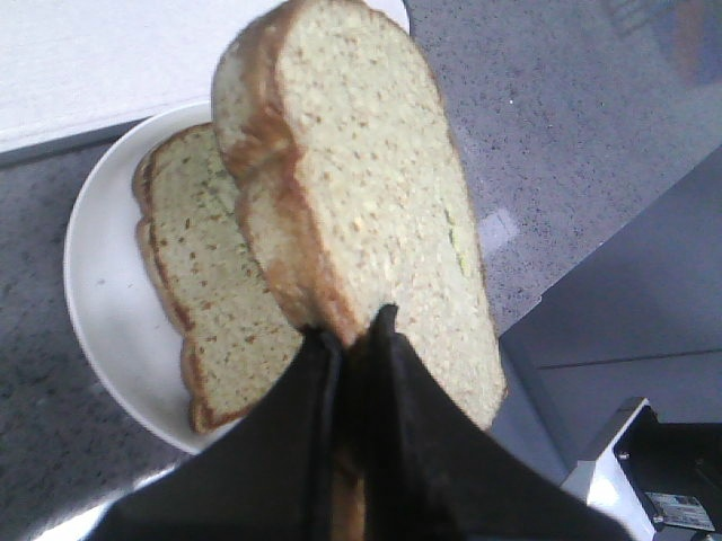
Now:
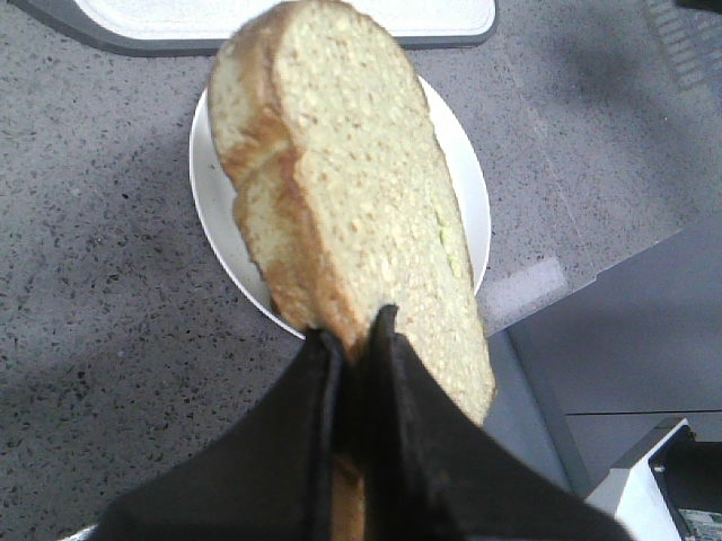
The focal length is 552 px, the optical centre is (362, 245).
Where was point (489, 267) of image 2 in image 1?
hidden
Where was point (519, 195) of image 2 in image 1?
hidden
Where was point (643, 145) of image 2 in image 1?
[581, 140]
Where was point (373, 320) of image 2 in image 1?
moved
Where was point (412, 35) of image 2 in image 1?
hidden
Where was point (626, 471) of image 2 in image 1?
[593, 463]
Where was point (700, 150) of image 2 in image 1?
[640, 131]
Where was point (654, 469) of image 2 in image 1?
[619, 457]
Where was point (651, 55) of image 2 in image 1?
[583, 36]
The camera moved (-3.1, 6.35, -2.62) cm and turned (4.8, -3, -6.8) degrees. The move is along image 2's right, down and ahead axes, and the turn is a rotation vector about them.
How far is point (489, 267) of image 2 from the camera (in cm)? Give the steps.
In image 1: hidden, so can't triangulate
Estimated depth ≈ 36.0 cm
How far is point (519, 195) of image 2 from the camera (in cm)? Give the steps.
In image 1: hidden, so can't triangulate
Estimated depth ≈ 39.6 cm
